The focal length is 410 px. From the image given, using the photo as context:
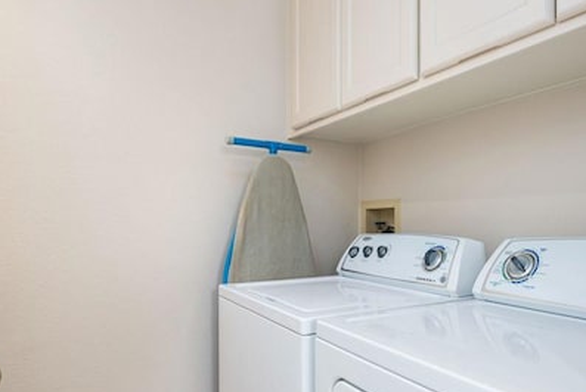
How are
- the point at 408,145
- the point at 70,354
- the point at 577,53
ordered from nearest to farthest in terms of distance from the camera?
the point at 577,53
the point at 70,354
the point at 408,145

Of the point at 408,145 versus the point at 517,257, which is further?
the point at 408,145

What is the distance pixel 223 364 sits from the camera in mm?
1490

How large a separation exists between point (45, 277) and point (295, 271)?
90 centimetres

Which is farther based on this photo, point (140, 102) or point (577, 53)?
point (140, 102)

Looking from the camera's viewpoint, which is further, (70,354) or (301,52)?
(301,52)

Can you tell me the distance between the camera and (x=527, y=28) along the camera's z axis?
919 millimetres

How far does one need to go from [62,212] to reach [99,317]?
1.32 feet

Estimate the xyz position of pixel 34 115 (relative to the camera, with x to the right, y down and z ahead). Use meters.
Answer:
(-0.87, -0.26, 1.56)

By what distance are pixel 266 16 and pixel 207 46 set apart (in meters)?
0.32

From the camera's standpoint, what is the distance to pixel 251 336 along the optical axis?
1201 millimetres

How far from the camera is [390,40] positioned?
1.32 metres

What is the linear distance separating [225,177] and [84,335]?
0.80 metres

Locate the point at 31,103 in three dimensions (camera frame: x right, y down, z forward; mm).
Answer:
(-877, -304, 1558)

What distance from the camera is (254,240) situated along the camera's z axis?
1705 mm

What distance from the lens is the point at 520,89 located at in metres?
1.26

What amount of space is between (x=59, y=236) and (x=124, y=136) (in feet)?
1.42

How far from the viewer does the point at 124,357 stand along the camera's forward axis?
1616 mm

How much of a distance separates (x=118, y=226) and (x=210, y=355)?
64cm

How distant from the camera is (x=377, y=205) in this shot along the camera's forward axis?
6.57ft

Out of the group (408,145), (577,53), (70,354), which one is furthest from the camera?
(408,145)

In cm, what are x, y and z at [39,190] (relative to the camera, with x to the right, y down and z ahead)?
(-86, -1, 154)

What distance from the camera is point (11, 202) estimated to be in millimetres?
1502
